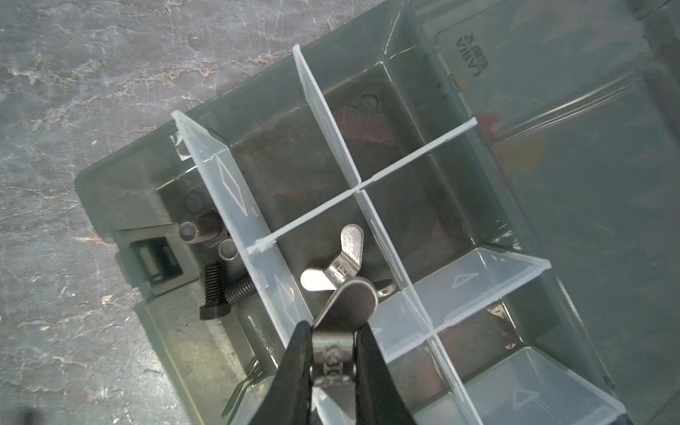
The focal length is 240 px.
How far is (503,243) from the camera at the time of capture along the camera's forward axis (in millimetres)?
140

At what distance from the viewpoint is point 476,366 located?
0.544ft

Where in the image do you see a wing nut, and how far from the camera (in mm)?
(353,298), 84 mm

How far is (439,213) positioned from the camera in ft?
0.55

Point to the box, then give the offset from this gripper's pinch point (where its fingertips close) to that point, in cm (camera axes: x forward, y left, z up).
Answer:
(110,192), offset (3.8, 12.4, 5.6)

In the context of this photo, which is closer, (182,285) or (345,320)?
(345,320)

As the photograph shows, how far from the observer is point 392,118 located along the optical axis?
16.8cm

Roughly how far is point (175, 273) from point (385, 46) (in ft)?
0.62

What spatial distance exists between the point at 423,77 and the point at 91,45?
237 mm

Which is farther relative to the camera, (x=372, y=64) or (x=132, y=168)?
(x=372, y=64)

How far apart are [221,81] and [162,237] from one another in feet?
0.36

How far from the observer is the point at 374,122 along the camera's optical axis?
0.17m

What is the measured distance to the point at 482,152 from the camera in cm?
12.5

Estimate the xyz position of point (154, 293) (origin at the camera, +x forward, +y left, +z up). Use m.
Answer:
(0.127, 0.096, -0.045)

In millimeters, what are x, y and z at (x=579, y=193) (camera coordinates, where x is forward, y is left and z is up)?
(171, -177, 7)

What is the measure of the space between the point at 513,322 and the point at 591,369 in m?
0.04

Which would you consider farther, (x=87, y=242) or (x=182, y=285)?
(x=87, y=242)

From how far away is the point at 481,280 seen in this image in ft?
0.42

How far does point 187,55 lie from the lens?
0.572 ft
